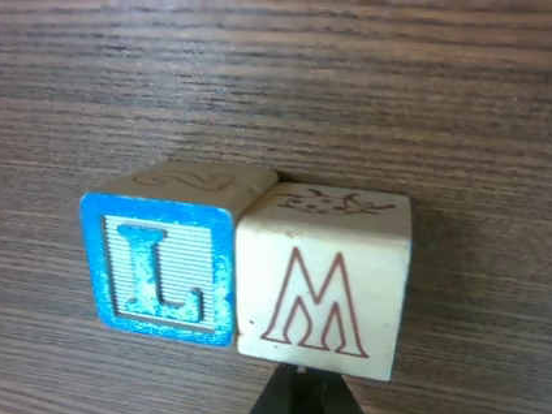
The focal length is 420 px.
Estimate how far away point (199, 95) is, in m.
0.097
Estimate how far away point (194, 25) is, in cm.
9.2
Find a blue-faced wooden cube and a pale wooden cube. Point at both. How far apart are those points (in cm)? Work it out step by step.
Blue-faced wooden cube: at (159, 216), depth: about 7.5 cm
Pale wooden cube: at (322, 234), depth: about 7.1 cm
Difference across the image: about 2.9 cm
Depth difference = 7.5 - 7.1 = 0.4 cm
Straight-line distance = sqrt(difference across the image^2 + depth difference^2) = sqrt(2.9^2 + 0.4^2) = 2.9 cm
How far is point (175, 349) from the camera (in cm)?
12.8
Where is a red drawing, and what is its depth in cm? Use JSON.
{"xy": [336, 314], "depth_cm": 7.5}
